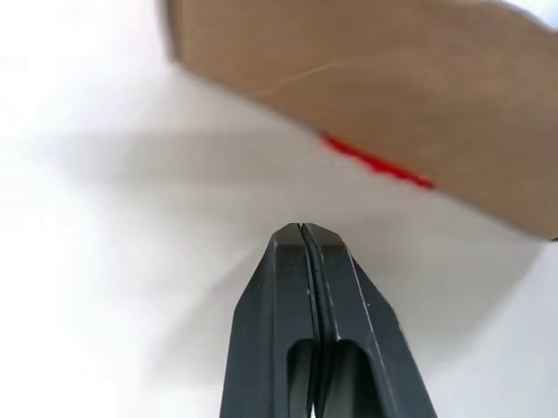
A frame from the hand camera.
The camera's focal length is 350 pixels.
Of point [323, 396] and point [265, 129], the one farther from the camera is point [265, 129].
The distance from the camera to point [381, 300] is 65 mm.
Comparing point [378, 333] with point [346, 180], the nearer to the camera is point [378, 333].
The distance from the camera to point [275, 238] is 83 mm.
